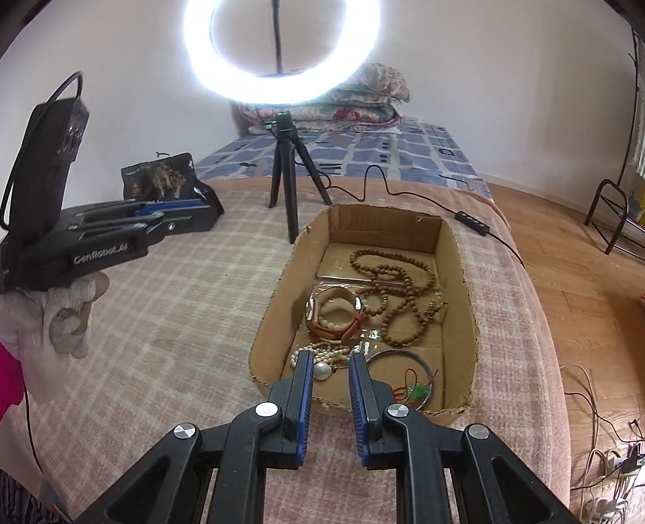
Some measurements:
1. Camera distance of pixel column 289, row 123?
A) 58.7 centimeters
B) 36.8 centimeters
B) 36.8 centimeters
2. Please estimate how far pixel column 491, row 147 lies from pixel column 289, row 123.
A) 227.6 centimeters
B) 101.4 centimeters
C) 151.9 centimeters
D) 67.7 centimeters
C) 151.9 centimeters
3. Please report the distance between the lens and pixel column 464, row 296.
A) 109.7 centimeters
B) 22.8 centimeters
C) 50.0 centimeters
D) 240.9 centimeters
B) 22.8 centimeters
4. Would you say pixel column 491, row 147 is behind pixel column 208, row 397, depth-wise, from the camera's view?
A) Yes
B) No
A) Yes
